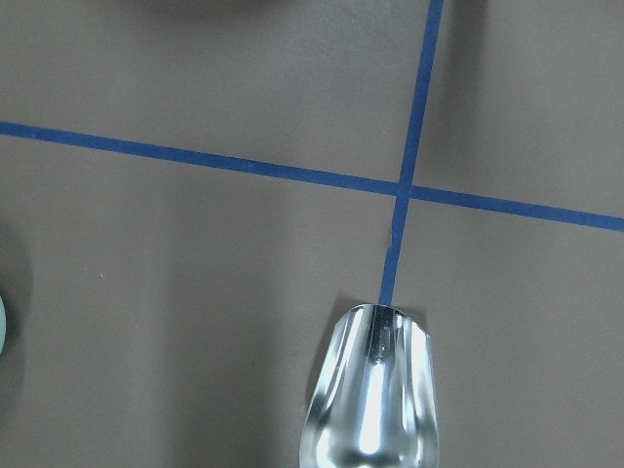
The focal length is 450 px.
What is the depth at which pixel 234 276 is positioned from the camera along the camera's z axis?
1.148ft

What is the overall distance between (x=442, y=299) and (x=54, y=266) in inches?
11.93

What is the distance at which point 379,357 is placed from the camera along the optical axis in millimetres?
333

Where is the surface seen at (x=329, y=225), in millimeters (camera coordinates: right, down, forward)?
(12, -5, 346)

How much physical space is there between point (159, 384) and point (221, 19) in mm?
287

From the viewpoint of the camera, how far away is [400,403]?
329 millimetres

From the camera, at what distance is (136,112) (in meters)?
0.346

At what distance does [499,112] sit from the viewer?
13.38 inches

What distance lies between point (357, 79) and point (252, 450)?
30.0 centimetres

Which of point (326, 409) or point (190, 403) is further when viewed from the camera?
point (190, 403)

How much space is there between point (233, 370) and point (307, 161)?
0.568ft

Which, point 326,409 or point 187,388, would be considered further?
point 187,388

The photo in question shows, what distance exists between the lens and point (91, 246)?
1.153 feet

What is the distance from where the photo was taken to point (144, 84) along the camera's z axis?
1.133 feet

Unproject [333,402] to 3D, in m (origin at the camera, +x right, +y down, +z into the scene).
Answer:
(0.015, 0.125, 0.332)

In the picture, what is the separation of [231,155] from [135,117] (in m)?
0.080

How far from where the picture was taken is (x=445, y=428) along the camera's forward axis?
35.0cm

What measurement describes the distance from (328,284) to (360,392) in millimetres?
83

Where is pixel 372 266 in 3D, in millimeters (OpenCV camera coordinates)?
(46, 26, 347)

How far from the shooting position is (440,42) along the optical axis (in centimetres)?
33.9
